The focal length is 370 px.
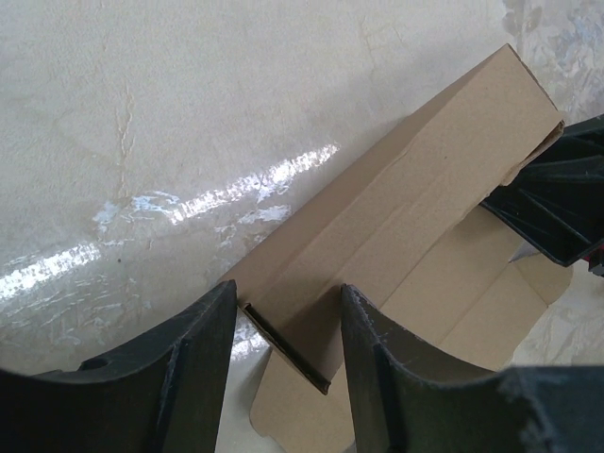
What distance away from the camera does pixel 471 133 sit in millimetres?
171

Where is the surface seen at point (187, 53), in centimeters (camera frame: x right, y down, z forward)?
(-7.2, -10.5, 21.8)

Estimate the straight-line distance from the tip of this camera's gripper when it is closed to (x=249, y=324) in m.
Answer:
0.088

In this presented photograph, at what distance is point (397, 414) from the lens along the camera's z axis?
0.061 meters

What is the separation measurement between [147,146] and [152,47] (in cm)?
5.8

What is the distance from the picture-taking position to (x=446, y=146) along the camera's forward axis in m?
0.167

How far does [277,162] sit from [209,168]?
43 mm

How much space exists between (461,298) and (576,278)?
0.424 ft

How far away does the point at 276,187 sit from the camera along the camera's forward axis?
0.233 m

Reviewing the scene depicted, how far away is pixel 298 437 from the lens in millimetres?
229

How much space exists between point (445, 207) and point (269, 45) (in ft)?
0.505

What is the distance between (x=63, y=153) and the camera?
0.196 m

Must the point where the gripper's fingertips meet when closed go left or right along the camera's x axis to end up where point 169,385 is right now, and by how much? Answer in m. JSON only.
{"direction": "left", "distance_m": 0.020}

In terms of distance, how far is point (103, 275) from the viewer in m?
0.200

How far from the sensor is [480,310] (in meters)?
0.272

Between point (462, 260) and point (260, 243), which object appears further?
point (462, 260)

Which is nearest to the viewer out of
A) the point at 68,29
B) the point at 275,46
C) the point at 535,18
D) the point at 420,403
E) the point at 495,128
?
the point at 420,403

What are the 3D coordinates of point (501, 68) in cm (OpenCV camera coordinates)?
(9.4, -7.8, 17.7)

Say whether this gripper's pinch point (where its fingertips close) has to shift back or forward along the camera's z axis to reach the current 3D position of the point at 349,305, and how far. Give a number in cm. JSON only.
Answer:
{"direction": "back", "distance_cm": 2.8}

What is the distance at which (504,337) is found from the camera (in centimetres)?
27.8

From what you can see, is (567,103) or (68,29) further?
(567,103)

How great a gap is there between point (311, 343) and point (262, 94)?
0.159 metres

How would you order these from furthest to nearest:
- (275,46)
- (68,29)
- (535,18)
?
(535,18)
(275,46)
(68,29)

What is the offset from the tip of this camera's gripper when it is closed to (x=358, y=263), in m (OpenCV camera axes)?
(0.029, -0.010, 0.004)

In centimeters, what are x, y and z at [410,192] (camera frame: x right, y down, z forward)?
(4.5, -1.6, 16.1)

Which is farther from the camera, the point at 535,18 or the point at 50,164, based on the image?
the point at 535,18

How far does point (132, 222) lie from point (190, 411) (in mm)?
145
